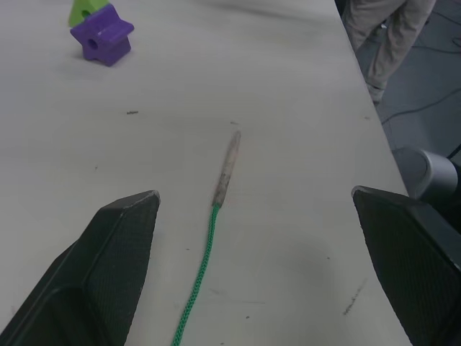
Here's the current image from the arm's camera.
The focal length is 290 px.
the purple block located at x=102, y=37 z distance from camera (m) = 0.186
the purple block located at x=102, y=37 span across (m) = 0.037
